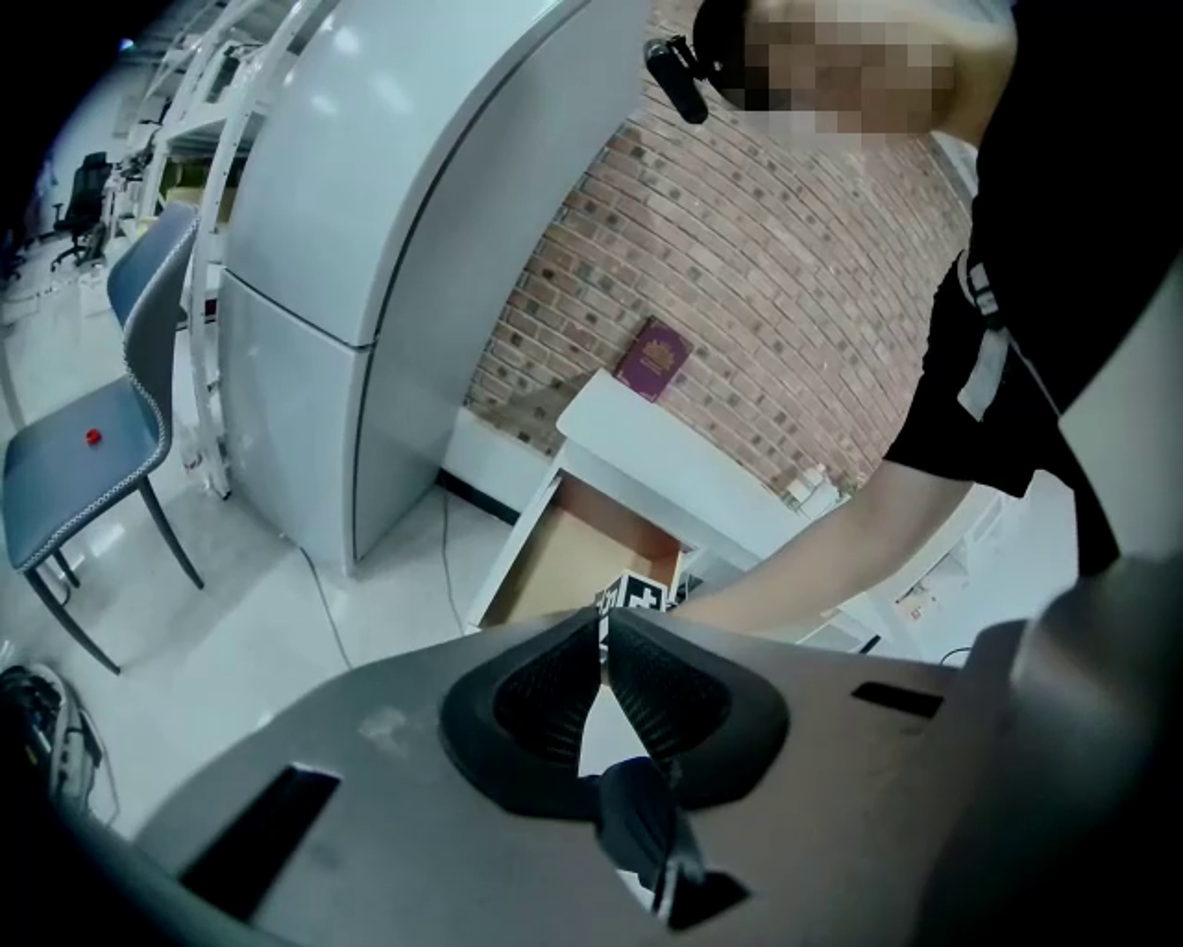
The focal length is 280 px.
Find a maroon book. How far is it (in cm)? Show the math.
Location: (657, 357)
Endpoints: (631, 344), (675, 375)
Apparent size = sqrt((675 - 631)**2 + (375 - 344)**2) = 54 px
True size ~ 16.3 cm
Distance from the camera = focal length * true size / apparent size = 280 * 16.3 / 54 = 84.5 cm
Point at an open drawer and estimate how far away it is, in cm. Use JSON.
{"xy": [573, 566], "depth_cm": 52.3}
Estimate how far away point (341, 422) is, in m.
0.37
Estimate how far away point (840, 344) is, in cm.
74.5
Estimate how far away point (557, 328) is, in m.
0.82
